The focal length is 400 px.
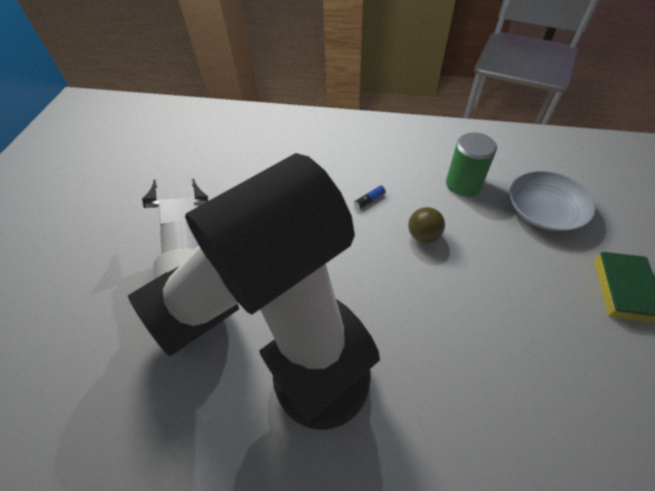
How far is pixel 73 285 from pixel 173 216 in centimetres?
24.8

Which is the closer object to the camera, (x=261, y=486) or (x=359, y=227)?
(x=261, y=486)

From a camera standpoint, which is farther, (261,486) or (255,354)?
(255,354)

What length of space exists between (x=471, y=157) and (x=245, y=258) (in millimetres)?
557

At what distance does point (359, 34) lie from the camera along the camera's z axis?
1.93 meters

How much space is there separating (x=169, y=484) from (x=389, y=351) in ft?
1.18

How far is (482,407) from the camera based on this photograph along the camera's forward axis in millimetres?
575

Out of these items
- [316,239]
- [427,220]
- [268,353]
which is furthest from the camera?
[427,220]

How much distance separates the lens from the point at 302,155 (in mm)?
372

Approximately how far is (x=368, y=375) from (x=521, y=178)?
514 millimetres

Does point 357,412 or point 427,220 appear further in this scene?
point 427,220

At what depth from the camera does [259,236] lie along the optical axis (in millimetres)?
325

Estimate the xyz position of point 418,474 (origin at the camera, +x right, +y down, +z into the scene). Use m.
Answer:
(0.121, 0.304, 0.528)

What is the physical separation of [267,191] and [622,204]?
78.0 centimetres

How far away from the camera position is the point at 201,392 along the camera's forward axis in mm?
601

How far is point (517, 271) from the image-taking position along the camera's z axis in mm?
707

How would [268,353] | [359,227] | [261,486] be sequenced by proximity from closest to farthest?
1. [268,353]
2. [261,486]
3. [359,227]

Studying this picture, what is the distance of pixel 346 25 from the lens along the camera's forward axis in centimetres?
190.7

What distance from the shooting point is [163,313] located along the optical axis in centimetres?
53.9

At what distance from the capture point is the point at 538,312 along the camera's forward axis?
0.66m

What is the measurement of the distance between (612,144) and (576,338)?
520mm

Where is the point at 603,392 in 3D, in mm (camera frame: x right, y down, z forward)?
(403, 215, 581)

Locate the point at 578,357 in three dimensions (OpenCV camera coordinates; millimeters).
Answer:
(387, 173, 613)
